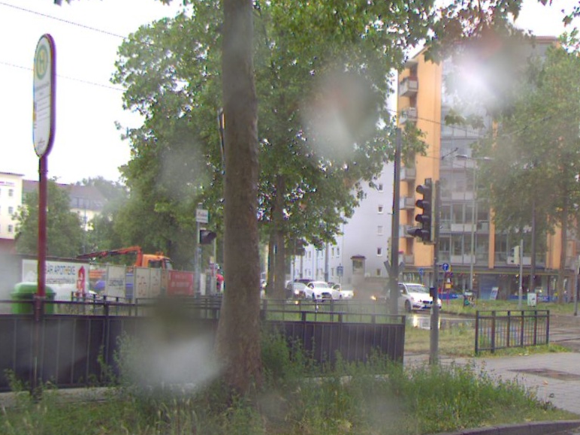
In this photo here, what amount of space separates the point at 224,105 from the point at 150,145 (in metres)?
22.4

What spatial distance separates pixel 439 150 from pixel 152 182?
132ft

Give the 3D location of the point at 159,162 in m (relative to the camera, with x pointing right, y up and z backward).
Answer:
(-4.89, 1.95, -28.70)

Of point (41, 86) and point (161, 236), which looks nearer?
point (41, 86)

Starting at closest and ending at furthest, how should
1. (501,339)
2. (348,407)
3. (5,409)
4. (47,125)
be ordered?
(5,409), (348,407), (47,125), (501,339)

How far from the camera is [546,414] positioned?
305 inches

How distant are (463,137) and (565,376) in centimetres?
5727

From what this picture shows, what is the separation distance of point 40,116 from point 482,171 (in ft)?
165

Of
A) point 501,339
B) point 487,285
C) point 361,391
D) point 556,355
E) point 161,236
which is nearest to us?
point 361,391

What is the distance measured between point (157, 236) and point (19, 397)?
50.1 metres

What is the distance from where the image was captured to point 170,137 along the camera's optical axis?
2889 cm

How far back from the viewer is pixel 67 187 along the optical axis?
64.5 meters

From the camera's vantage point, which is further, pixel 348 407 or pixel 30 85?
pixel 30 85

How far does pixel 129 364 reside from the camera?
252 inches

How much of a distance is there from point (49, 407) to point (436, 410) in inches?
149

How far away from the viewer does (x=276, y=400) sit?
6.85m

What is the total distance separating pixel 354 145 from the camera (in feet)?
100

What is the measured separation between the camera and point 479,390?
27.8ft

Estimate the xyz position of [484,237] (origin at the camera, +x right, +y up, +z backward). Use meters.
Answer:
(17.64, -1.69, -66.10)

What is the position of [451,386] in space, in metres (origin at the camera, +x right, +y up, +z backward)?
(1.92, -1.93, -8.57)

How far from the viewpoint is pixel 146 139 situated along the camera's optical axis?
27870 mm

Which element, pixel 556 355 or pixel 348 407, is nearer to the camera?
pixel 348 407

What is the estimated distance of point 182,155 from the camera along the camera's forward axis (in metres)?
31.3
